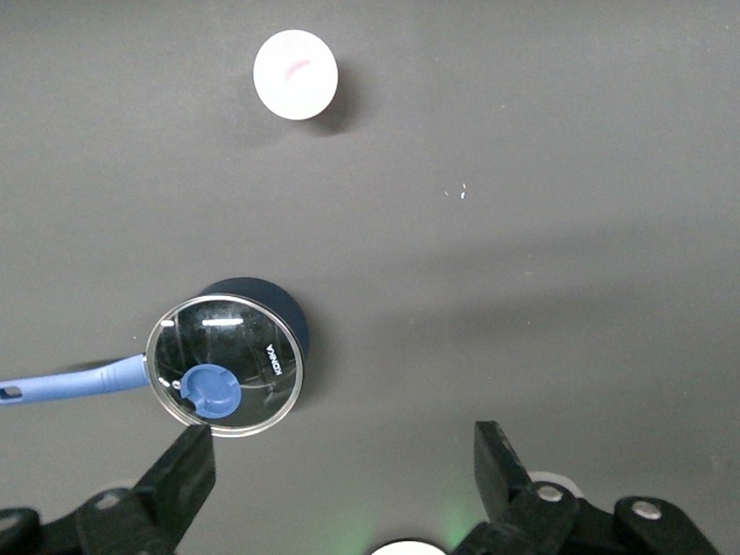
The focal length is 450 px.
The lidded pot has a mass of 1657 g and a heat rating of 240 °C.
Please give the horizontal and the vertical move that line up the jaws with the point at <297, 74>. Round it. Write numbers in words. Left six centimetres, up twenty-three centimetres
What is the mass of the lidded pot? The lidded pot has a mass of 1657 g.
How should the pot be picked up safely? Grip it firmly by its long handle and keep it level so the glass lid doesn't slide off.
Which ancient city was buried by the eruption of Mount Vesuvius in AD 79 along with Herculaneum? Pompeii
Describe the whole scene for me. A small dark blue pot with a glass lid and a light blue handle sits on a plain grey surface. A round white object stands farther up, and part of another white object shows at the bottom edge. Two black gripper fingers reach in from the lower corners.
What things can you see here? I can see a blue pot with a glass lid, a round white object, part of another white object at the bottom edge, and black gripper fingers on a grey surface.
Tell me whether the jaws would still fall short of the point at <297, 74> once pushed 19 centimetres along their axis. Yes
